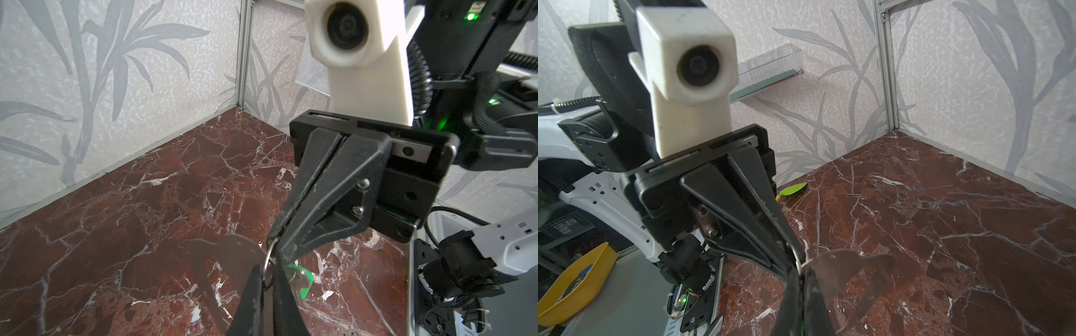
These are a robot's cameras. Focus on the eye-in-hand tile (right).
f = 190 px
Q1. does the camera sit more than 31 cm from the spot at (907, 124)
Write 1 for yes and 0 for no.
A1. 1

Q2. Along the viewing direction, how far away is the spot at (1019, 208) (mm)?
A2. Roughly 367 mm.

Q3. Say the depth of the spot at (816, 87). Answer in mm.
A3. Roughly 673 mm.

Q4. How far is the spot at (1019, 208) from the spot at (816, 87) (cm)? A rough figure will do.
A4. Roughly 59 cm.

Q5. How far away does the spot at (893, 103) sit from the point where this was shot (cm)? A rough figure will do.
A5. Roughly 73 cm.

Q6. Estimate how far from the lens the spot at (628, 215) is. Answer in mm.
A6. Roughly 368 mm.

